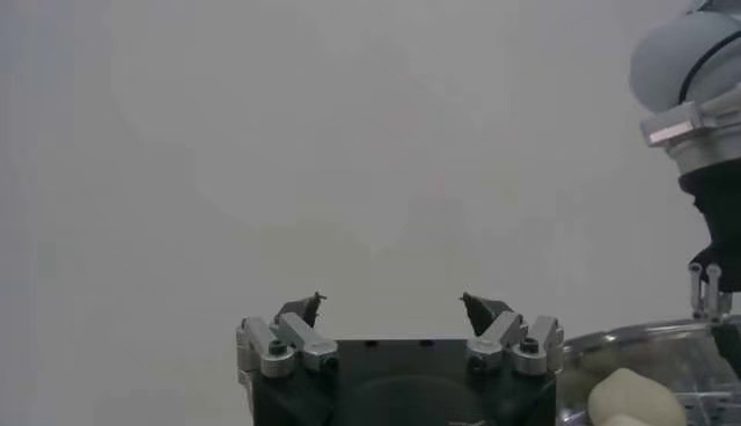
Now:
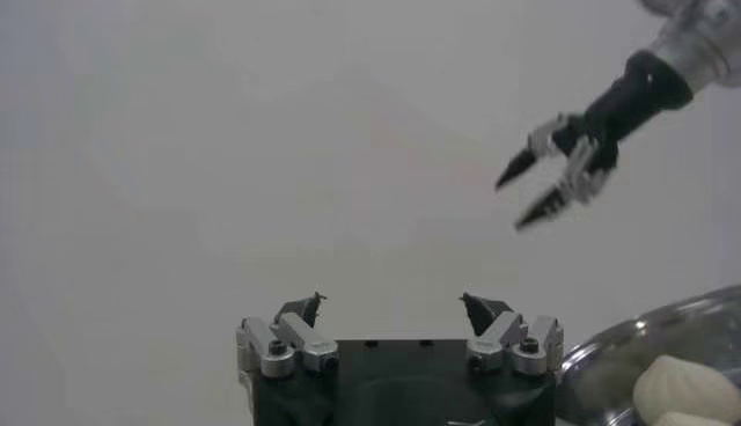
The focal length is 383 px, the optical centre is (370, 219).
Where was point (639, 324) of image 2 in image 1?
[609, 337]
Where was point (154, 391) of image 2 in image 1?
[133, 322]
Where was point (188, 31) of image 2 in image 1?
out of view
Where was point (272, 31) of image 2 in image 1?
out of view
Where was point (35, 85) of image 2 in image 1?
out of view
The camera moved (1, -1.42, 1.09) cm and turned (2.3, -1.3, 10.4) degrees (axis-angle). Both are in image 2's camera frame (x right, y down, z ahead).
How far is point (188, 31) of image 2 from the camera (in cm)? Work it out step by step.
In image 1: out of view, so can't triangulate
Depth ≈ 58.0 cm
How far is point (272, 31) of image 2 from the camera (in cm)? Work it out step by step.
In image 1: out of view, so can't triangulate
Depth ≈ 59.2 cm
